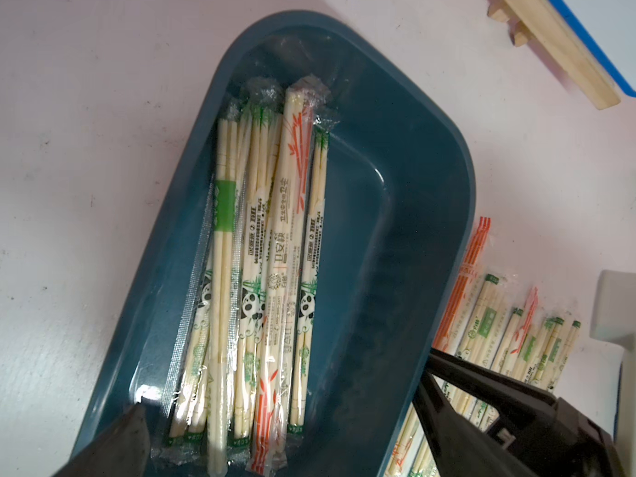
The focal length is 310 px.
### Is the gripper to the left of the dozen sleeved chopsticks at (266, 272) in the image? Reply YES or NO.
NO

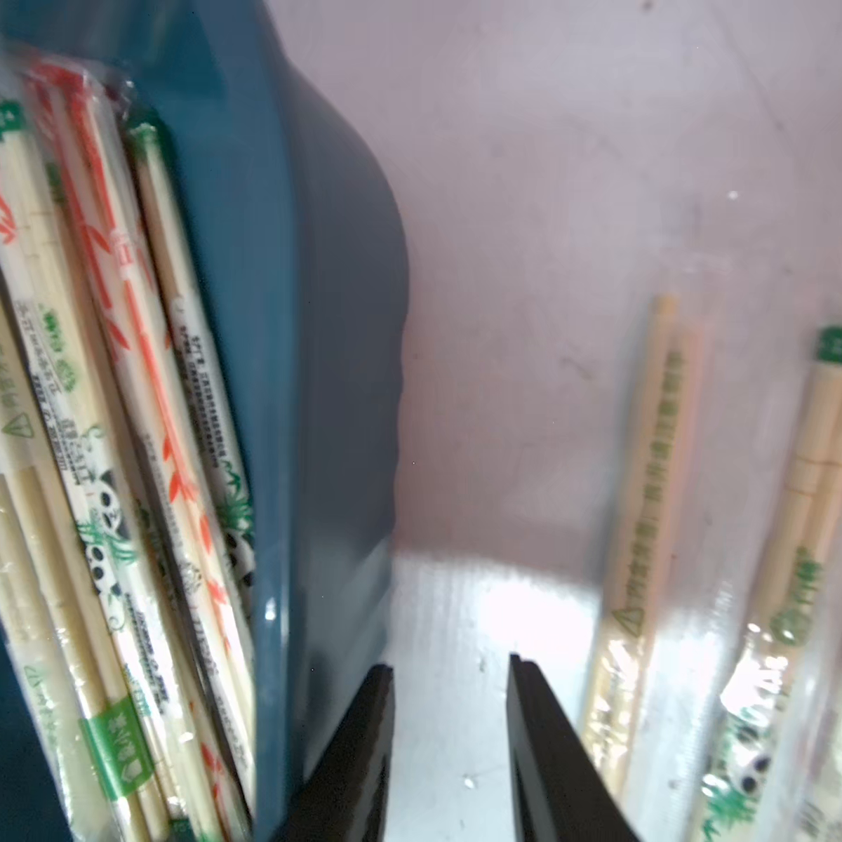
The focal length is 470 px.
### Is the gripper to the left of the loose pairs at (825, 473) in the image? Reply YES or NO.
YES

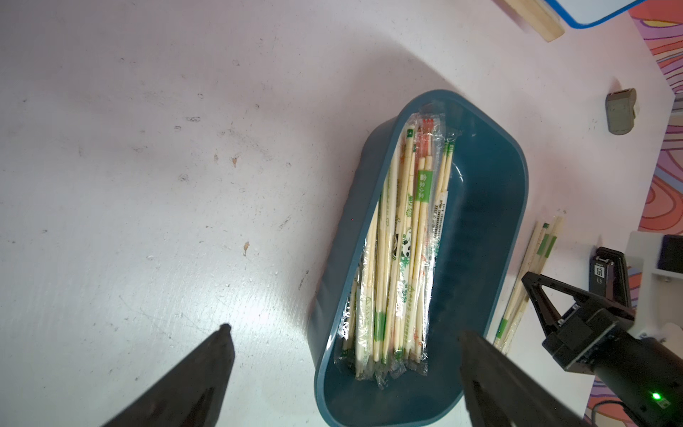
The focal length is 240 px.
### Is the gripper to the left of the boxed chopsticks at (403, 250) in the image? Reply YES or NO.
YES

